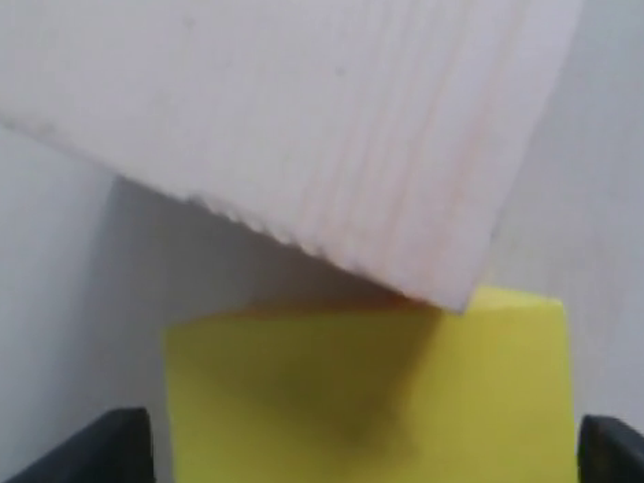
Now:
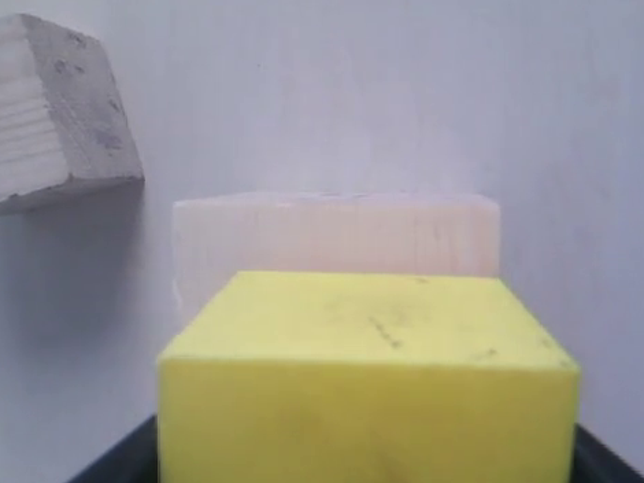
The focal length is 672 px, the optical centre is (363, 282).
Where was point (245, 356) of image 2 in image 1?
moved
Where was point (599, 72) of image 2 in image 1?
out of view
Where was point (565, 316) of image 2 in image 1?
[610, 183]
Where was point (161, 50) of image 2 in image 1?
out of view
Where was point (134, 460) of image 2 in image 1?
on the gripper
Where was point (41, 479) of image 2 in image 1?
out of view
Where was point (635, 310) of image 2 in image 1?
out of view
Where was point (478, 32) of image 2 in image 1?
out of view
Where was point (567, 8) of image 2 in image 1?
out of view
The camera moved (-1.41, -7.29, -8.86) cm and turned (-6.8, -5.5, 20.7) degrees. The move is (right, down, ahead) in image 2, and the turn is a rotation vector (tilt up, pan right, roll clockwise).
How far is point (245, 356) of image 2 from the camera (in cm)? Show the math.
In image 1: it moved, so can't triangulate
Estimated depth ≈ 8.9 cm
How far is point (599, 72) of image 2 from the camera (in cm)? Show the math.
In image 1: out of view, so can't triangulate
Estimated depth ≈ 21.9 cm
